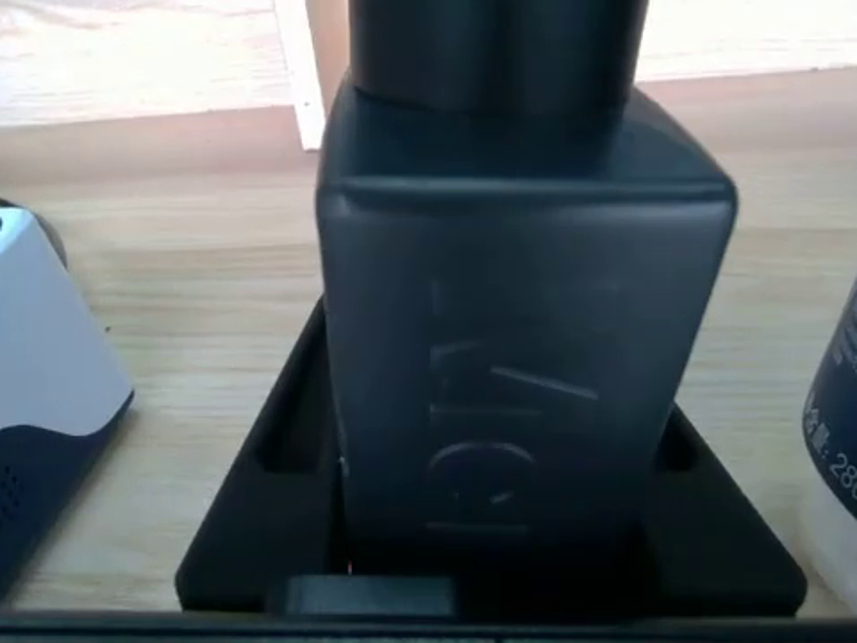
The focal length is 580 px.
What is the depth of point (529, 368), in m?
0.059
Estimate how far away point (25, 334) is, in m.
0.139
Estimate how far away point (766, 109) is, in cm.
31.1
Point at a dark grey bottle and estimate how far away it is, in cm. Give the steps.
Position in the image: (529, 204)
Opposite edges: (325, 283), (713, 283)
Size in pixels = 713 - 325 = 388 px
Physical size ~ 3.6 cm
Depth = focal length * physical size / size in pixels = 580 * 3.6 / 388 = 5.4 cm
